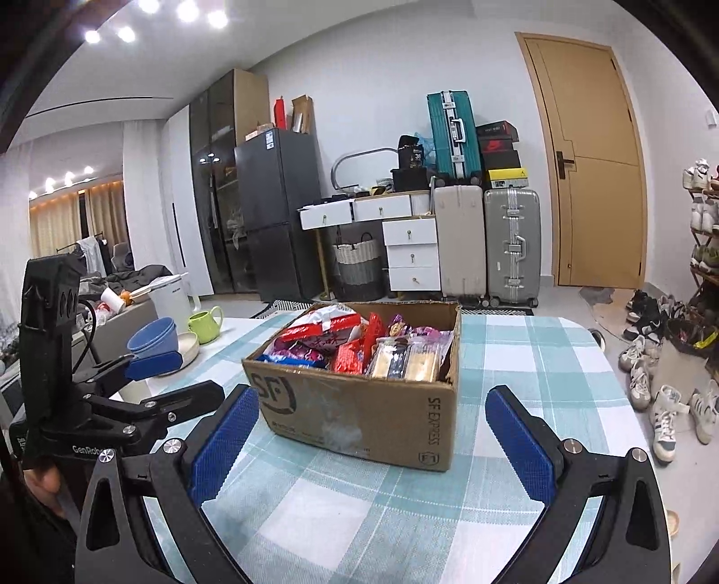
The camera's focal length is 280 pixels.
Judging from the image, how far is the box seen at x=360, y=413 from the surface at x=367, y=267?
A) 8.23 m
B) 5.38 m
C) 2.30 m
D) 3.52 m
C
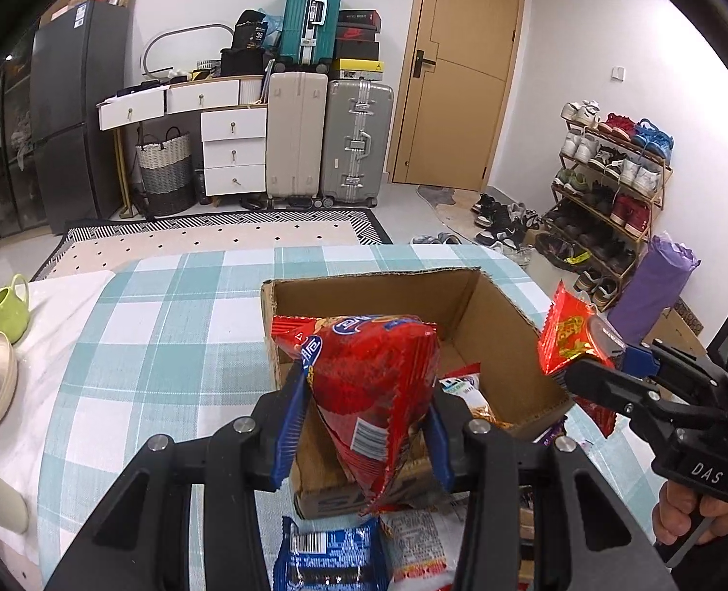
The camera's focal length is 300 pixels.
Judging from the image, how far is the checked tablecloth seen at x=167, y=337 from the red chip bag seen at x=371, y=390?
A) 1.73 m
B) 0.83 m
C) 0.40 m
D) 0.20 m
C
